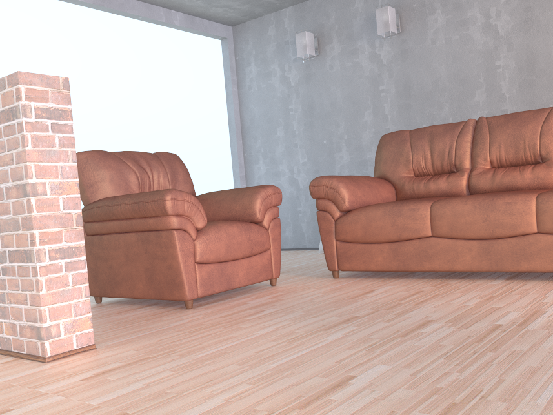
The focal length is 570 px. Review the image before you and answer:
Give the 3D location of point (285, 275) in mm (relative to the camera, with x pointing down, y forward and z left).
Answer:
(474, 3953, -63)

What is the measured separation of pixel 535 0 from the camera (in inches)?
172

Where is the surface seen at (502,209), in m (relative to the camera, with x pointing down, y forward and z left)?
(0.01, 2.89, -1.15)

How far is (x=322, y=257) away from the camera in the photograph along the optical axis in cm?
495

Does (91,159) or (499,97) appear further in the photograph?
(499,97)

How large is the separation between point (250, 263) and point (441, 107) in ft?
8.22

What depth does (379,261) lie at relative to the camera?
337 cm

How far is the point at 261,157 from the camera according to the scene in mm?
6166

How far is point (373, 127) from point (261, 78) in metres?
1.47

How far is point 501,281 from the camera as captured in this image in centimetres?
295

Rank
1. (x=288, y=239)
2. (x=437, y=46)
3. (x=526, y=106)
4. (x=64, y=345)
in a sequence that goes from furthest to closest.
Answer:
(x=288, y=239)
(x=437, y=46)
(x=526, y=106)
(x=64, y=345)

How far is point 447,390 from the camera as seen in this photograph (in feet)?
4.65

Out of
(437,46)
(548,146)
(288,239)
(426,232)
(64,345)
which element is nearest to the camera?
(64,345)

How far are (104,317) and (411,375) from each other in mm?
1853

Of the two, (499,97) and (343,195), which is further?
(499,97)

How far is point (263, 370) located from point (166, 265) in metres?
1.33

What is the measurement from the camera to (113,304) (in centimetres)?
334

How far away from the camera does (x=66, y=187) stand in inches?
86.7

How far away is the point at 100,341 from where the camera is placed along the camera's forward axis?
7.78ft

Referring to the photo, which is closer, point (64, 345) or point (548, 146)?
point (64, 345)

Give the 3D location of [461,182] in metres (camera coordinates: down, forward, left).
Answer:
(-0.16, 3.64, -1.19)

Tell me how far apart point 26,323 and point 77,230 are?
39 centimetres

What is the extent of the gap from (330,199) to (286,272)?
813mm
